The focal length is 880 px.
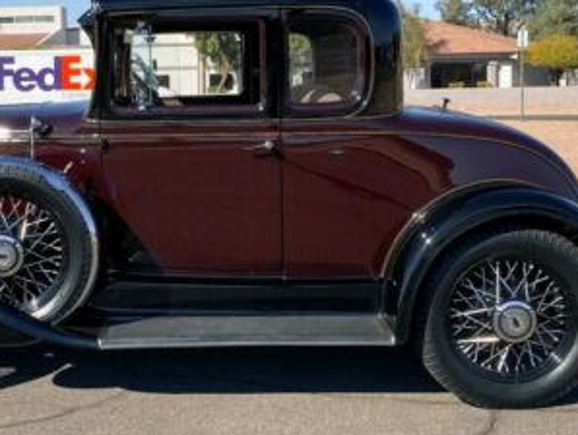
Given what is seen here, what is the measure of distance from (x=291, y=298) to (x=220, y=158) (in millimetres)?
741

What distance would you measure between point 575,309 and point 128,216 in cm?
203

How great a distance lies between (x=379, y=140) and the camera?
13.6 feet

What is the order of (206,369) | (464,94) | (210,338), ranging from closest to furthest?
(210,338) → (206,369) → (464,94)

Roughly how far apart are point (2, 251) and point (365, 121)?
1767 mm

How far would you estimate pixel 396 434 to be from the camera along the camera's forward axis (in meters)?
3.81

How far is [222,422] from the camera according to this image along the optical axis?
3.87m

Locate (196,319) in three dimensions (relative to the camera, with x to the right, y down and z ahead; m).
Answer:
(-0.42, 0.46, 4.07)

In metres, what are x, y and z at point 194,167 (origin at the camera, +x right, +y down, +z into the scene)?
(-0.44, -0.23, 4.08)

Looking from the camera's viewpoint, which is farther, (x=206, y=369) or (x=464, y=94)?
(x=464, y=94)

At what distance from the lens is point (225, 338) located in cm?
384

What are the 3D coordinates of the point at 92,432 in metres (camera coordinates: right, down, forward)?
(-0.82, 0.90, 3.70)

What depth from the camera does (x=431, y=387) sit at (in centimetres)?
442

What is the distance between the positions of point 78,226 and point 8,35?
6684 centimetres

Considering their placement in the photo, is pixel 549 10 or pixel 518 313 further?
pixel 549 10

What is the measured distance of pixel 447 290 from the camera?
402 cm

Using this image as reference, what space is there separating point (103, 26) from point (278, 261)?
1387 millimetres

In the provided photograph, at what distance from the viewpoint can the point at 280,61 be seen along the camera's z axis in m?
4.15

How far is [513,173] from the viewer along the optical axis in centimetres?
431

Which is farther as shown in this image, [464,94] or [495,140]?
[464,94]

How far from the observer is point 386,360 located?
482 centimetres

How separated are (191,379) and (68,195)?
1.18 metres

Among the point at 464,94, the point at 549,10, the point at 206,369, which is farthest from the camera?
the point at 549,10
